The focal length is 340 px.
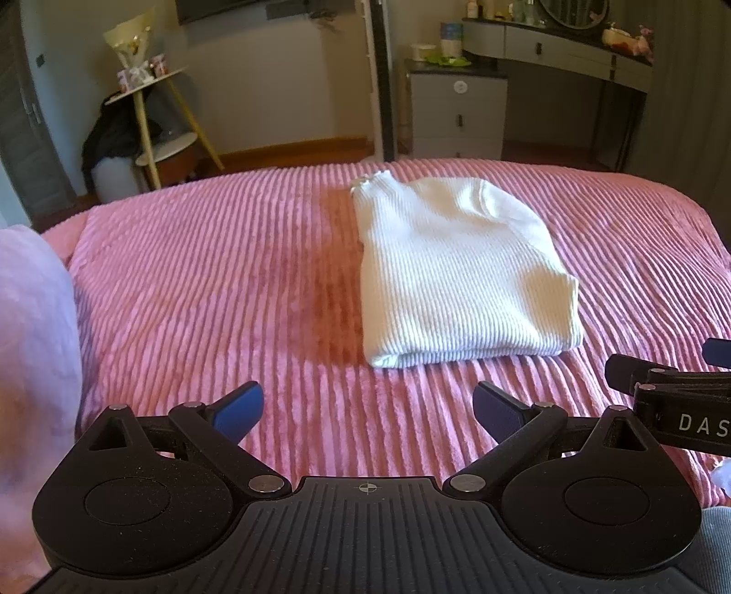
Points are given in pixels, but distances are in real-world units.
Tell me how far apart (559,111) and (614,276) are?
1.724 meters

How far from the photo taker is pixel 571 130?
1525mm

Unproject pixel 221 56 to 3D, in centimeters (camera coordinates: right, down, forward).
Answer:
(-79.3, -134.1, 139.6)

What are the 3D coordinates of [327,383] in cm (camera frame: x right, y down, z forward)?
(-3.0, 6.3, 26.0)

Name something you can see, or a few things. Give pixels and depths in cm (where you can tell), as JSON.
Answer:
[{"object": "white ribbed knit sweater", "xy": [457, 273], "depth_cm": 25.8}, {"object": "pale pink cloth", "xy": [32, 365]}, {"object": "pink corduroy bedspread", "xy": [205, 283], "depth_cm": 36.0}]

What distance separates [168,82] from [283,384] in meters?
1.934

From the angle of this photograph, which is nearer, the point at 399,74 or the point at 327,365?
the point at 327,365

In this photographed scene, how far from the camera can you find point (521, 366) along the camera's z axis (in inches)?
9.65

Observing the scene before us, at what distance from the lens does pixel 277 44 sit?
54.14 inches

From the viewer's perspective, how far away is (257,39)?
1.346 metres

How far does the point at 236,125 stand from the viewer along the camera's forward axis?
5.627ft

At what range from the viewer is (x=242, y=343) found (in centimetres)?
29.6

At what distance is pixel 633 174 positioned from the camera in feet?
4.112

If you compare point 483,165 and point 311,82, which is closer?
point 483,165

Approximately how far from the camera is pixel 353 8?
123.3 cm

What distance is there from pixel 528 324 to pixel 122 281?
48.0 centimetres

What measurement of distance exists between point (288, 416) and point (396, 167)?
40.5 cm

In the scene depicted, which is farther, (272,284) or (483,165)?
(483,165)
